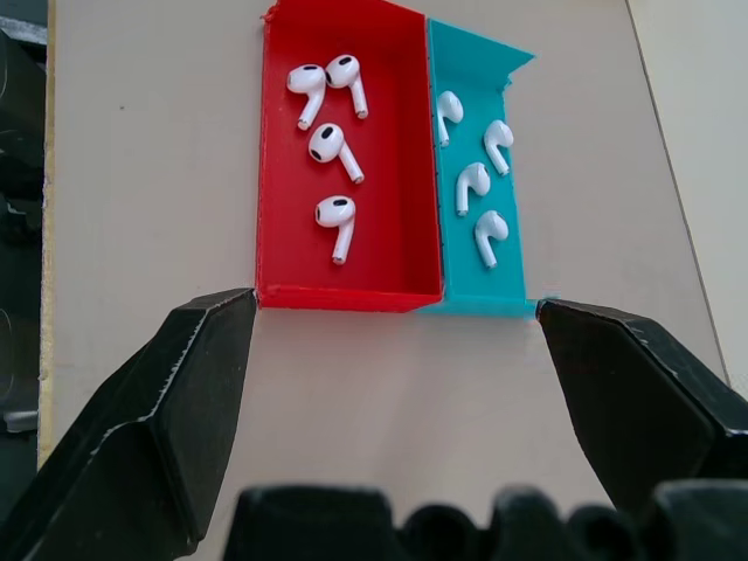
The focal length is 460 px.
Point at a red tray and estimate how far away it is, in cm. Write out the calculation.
Pixel: (390, 274)
Edge pixels: (261, 156), (433, 156)
Size in pixels = 433 - 261 = 172 px
Actual size ≈ 8.1 cm
Depth = focal length · actual size / size in pixels = 460 · 8.1 / 172 = 21.7 cm
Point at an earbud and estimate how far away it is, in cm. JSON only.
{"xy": [336, 210], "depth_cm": 21.1}
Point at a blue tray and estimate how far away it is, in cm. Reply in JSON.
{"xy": [471, 64], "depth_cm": 27.4}
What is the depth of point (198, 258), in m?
0.193
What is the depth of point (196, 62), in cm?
21.7
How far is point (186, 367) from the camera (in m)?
0.064
